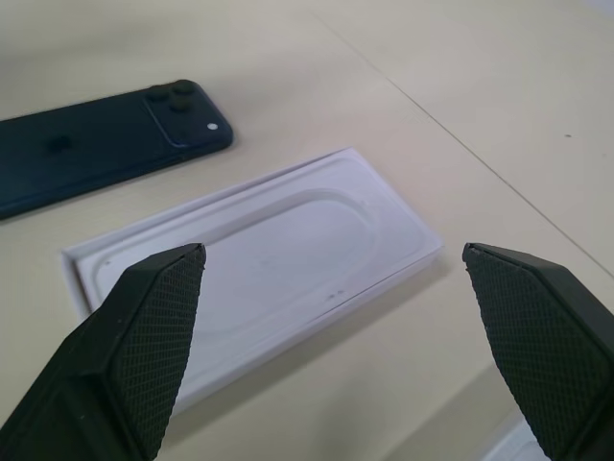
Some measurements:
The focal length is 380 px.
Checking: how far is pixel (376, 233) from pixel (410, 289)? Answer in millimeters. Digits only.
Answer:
36
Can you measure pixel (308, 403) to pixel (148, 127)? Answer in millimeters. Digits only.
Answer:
198
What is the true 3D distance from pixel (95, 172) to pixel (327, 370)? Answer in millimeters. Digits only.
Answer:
174
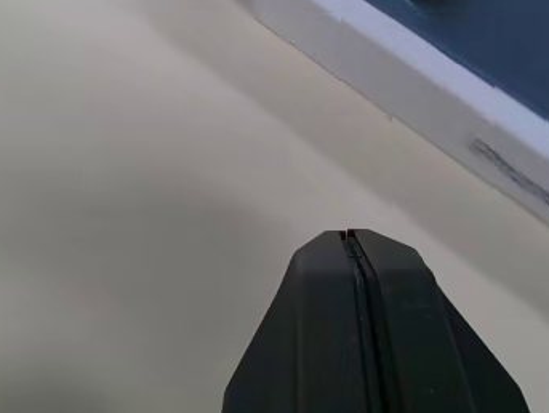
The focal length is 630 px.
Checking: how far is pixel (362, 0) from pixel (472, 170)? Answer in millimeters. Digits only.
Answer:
49
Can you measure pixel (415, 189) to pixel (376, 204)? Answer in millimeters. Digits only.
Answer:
10
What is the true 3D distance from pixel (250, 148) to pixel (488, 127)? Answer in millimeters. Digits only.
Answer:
55
